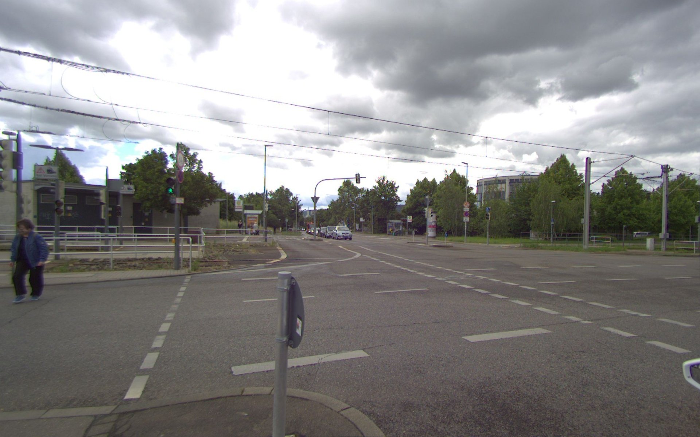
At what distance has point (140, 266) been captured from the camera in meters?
11.8

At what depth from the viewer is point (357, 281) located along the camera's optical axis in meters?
9.44

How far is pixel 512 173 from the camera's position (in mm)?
74999

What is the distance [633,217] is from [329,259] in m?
55.9

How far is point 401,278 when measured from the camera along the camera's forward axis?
1025 centimetres

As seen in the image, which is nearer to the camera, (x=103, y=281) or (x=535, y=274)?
(x=103, y=281)

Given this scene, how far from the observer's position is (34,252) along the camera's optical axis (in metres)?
6.88

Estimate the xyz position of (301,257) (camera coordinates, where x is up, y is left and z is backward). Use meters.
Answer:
(-1.57, 2.28, -16.12)

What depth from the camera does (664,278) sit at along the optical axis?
11.5 meters

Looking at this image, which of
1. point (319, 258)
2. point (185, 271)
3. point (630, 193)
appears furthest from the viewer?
point (630, 193)

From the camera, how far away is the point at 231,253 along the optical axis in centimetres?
1689

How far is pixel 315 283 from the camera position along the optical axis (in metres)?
9.34

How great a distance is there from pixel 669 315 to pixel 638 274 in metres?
7.33

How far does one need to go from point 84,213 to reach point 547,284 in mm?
30243

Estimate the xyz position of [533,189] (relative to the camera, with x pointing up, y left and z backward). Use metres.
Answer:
(4.67, -27.82, -55.18)

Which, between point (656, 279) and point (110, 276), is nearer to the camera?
point (110, 276)

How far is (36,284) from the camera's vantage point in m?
7.07

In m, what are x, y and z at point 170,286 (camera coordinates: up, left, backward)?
(-1.49, 4.31, -8.50)

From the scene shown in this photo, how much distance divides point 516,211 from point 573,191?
853 centimetres

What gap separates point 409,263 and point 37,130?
19.0 metres

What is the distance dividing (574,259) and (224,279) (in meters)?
17.2

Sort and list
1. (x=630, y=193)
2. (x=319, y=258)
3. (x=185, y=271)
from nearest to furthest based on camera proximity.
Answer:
(x=185, y=271) < (x=319, y=258) < (x=630, y=193)

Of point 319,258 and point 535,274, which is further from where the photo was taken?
point 319,258
